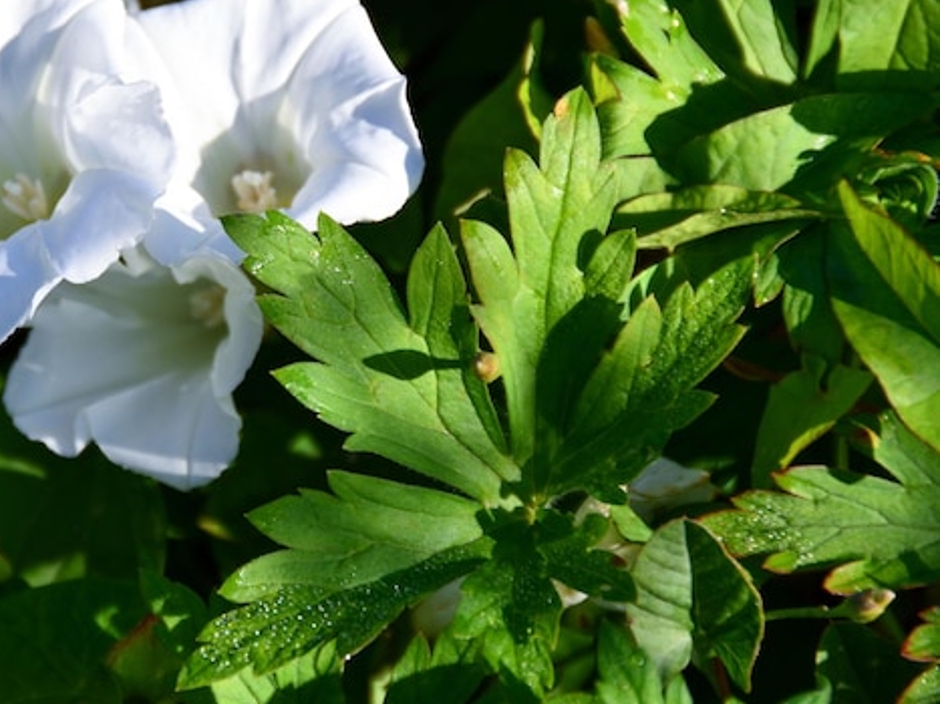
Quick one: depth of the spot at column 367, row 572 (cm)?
The photo places the spot at column 367, row 572 at a depth of 31.2 cm.
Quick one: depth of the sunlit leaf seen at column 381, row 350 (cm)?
The photo places the sunlit leaf seen at column 381, row 350 at a depth of 31.8 cm.
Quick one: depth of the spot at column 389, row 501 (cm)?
The photo places the spot at column 389, row 501 at a depth of 31.6 cm.
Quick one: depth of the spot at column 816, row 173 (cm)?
The photo places the spot at column 816, row 173 at a depth of 33.6 cm.
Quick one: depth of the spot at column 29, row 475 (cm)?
The photo places the spot at column 29, row 475 at a depth of 38.5 cm.
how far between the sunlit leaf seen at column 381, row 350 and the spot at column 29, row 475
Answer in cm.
Straight-line distance, the sunlit leaf seen at column 381, row 350 to the spot at column 29, row 475: 9.0 cm.
